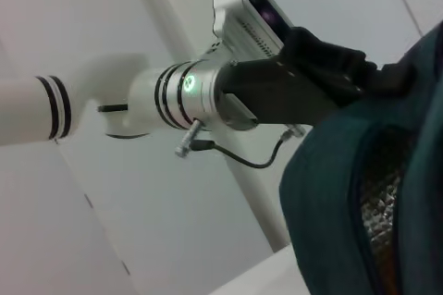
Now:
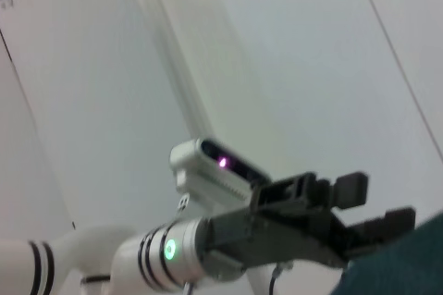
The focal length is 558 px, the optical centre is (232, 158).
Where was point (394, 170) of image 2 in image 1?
[364, 33]
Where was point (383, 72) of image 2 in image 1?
out of view
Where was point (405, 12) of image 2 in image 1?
out of view
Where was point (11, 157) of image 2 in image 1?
out of view
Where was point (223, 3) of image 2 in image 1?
out of view
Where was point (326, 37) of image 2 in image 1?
out of view
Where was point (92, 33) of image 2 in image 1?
out of view
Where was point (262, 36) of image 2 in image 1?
out of view
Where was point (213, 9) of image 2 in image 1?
out of view
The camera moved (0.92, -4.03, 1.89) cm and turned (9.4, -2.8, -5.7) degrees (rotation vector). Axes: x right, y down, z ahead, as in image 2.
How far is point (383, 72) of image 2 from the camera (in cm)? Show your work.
In image 1: out of view, so can't triangulate
Depth by eye: about 72.1 cm
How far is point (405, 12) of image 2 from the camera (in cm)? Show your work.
In image 1: out of view, so can't triangulate
Depth by eye: about 65.6 cm
